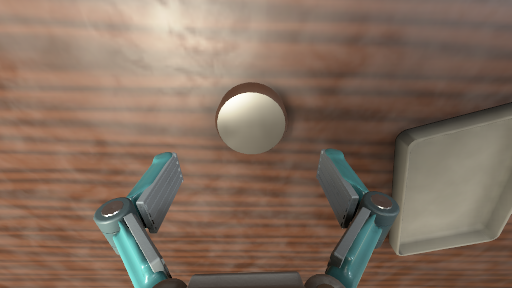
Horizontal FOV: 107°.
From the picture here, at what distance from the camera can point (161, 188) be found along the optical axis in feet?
0.35

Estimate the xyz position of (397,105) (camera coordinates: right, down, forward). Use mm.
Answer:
(145, -40, 198)

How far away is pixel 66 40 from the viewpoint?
0.16m

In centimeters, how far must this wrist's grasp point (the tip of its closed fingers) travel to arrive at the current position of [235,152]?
9.2

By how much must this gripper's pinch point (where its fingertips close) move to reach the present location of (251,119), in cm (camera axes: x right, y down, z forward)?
(0.0, -3.7, 4.2)

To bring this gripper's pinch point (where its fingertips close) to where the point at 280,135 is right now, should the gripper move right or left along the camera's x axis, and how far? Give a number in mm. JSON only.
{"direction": "right", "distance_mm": 28}

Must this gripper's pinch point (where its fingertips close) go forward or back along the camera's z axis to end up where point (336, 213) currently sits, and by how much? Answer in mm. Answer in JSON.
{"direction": "back", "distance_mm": 27}

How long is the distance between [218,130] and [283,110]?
6.4 cm

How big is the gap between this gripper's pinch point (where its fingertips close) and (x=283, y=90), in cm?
9.1

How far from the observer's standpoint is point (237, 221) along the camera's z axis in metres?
0.29

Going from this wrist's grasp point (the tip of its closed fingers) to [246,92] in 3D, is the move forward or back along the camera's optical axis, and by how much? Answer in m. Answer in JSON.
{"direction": "forward", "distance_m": 0.030}

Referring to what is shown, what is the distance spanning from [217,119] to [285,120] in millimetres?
63

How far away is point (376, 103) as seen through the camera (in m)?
0.20

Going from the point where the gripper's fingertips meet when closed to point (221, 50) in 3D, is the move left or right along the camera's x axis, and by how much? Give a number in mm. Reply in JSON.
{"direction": "left", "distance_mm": 26}

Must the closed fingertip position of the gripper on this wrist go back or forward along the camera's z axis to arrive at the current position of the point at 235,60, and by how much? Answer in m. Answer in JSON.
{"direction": "forward", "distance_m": 0.039}

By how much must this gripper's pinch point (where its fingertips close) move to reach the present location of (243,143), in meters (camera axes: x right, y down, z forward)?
(-0.008, -0.015, 0.055)

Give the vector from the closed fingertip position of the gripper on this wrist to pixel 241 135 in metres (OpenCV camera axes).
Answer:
(-0.010, -0.022, 0.051)

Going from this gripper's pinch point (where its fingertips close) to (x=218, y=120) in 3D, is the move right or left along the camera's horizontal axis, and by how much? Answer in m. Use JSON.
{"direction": "left", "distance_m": 0.030}

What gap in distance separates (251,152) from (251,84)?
6.6cm

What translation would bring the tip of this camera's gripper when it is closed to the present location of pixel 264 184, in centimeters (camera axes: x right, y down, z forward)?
(1.6, 3.9, 11.6)
